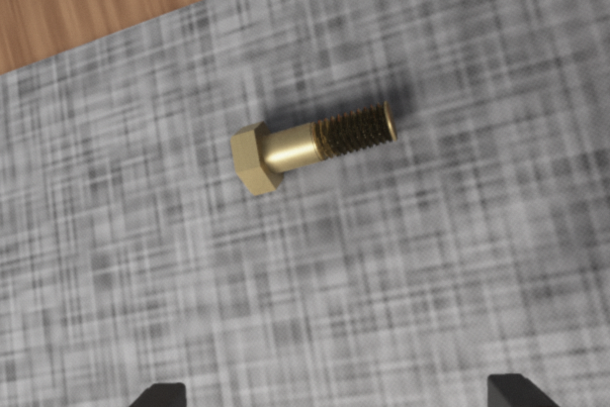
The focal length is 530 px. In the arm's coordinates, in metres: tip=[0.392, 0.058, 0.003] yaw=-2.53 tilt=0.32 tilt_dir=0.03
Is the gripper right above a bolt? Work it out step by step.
Bolt: at (305, 145)
Spot straight below the gripper: (371, 370)
Error right in the image ≈ -0.017 m
Error up in the image ≈ 0.084 m
Image right, in the arm's axes = (cos(yaw), sin(yaw)) = (cos(-2.53), sin(-2.53)) = (-0.819, -0.574)
Image up, in the arm's axes = (-sin(yaw), cos(yaw)) = (0.574, -0.819)
Move = error right × image right + error up × image up = -0.017 × (-0.819, -0.574) + 0.084 × (0.574, -0.819) = (0.062, -0.059) m
Goal = tip + move = (0.392, 0.058) + (0.062, -0.059) = (0.454, -0.001) m
Length of the move = √(0.062² + (-0.059)²) = 0.086 m
Lined up (within 0.02 m)? 0.086 ≥ 0.02, so no
